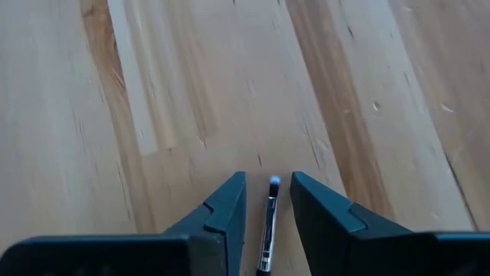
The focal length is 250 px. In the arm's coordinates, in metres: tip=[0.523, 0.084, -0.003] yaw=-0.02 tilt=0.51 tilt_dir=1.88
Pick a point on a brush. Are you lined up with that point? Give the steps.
Brush: at (269, 222)
Spot straight below the gripper: (273, 181)
Error right in the image ≈ -0.002 m
Error up in the image ≈ -0.017 m
Image right, in the arm's axes = (cos(yaw), sin(yaw)) = (cos(-0.02), sin(-0.02)) = (1.000, -0.020)
Image up, in the arm's axes = (-sin(yaw), cos(yaw)) = (0.020, 1.000)
Move = error right × image right + error up × image up = -0.002 × (1.000, -0.020) + (-0.017) × (0.020, 1.000) = (-0.002, -0.017) m
Target = tip + move = (0.523, 0.084) + (-0.002, -0.017) = (0.521, 0.067) m
Distance to move = √((-0.002)² + (-0.017)²) = 0.017 m
Lined up (within 0.02 m)? 0.017 < 0.02, so yes
